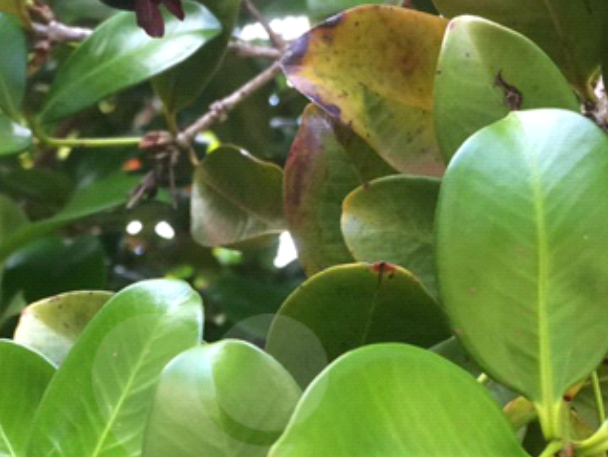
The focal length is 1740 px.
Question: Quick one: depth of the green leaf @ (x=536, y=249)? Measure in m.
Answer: Somewhere near 0.264 m.

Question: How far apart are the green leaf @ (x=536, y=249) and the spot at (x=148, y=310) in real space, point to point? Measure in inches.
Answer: approx 2.6 in

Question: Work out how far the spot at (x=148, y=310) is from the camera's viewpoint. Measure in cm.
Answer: The depth is 29.3 cm.

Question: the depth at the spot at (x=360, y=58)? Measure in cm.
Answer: 33.0 cm, roughly.

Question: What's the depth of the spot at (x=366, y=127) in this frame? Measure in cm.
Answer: Maybe 33.1 cm.

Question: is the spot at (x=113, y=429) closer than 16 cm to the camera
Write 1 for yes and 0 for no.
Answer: 0

